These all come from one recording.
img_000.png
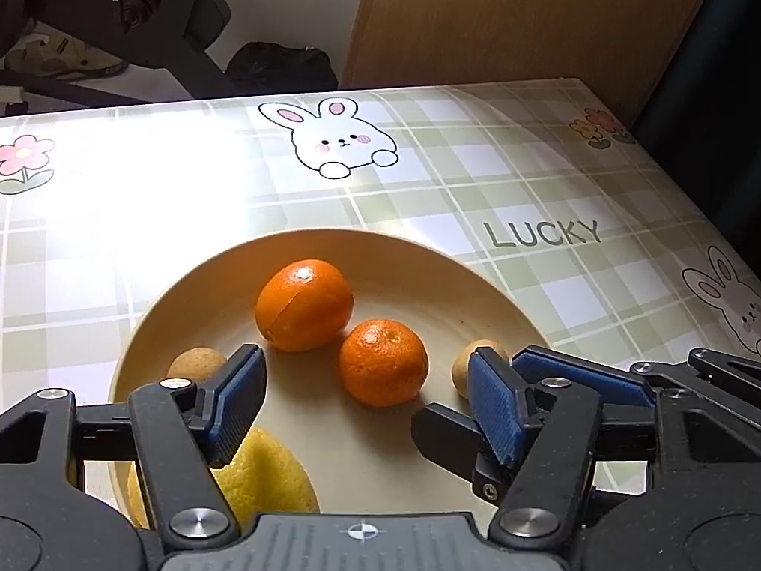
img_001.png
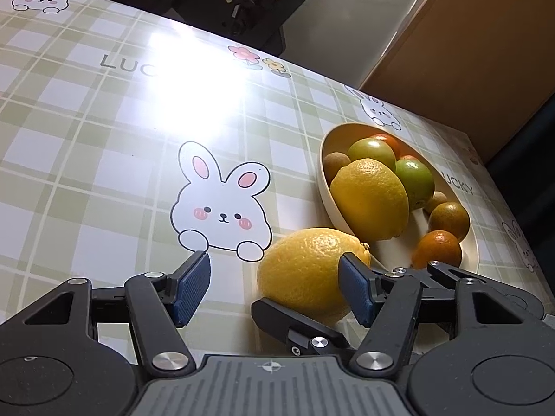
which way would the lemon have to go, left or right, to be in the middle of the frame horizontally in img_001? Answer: left
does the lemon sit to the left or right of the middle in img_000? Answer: left
